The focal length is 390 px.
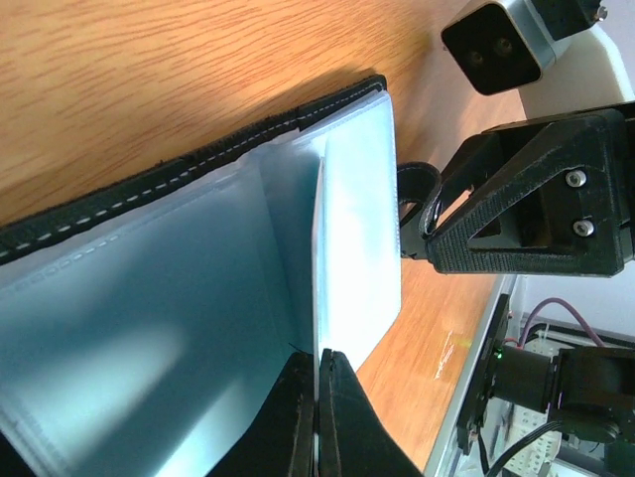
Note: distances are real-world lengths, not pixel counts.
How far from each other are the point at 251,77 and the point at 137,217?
46mm

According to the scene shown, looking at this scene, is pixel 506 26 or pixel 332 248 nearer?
pixel 332 248

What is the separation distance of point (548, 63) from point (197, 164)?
157mm

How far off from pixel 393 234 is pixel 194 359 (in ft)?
0.29

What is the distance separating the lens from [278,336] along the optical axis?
115mm

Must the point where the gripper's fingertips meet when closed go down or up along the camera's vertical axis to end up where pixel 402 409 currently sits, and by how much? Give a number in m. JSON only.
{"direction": "down", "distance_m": 0.075}

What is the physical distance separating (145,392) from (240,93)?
0.235 ft

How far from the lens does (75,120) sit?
66 millimetres

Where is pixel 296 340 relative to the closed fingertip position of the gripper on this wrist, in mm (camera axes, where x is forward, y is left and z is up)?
(23, 6, 2)

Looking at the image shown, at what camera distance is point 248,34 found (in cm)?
9.4

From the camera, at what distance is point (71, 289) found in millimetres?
68

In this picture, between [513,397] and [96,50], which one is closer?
[96,50]

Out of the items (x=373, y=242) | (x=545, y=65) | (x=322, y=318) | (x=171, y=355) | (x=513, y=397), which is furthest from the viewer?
(x=513, y=397)

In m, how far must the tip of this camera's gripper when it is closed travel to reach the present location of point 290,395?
0.03

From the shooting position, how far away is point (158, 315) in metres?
0.08

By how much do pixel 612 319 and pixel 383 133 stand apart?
751 millimetres

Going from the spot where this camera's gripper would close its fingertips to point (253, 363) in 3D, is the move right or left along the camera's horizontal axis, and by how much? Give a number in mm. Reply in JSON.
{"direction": "left", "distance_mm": 18}

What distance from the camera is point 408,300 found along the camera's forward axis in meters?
0.22

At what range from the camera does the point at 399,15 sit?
0.517ft

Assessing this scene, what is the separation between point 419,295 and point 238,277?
158mm

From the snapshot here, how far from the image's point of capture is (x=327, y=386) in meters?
0.07

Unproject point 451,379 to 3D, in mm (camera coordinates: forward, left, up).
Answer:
(345, -123, -128)

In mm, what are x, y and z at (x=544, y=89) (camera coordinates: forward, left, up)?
(178, -107, 67)

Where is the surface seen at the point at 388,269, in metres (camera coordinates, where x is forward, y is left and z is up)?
(0.150, -0.029, -0.013)

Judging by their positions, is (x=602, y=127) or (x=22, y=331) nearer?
(x=22, y=331)

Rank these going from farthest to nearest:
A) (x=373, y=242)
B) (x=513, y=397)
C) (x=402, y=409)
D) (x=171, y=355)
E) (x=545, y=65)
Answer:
(x=513, y=397)
(x=402, y=409)
(x=545, y=65)
(x=373, y=242)
(x=171, y=355)

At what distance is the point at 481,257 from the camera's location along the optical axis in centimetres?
15.3
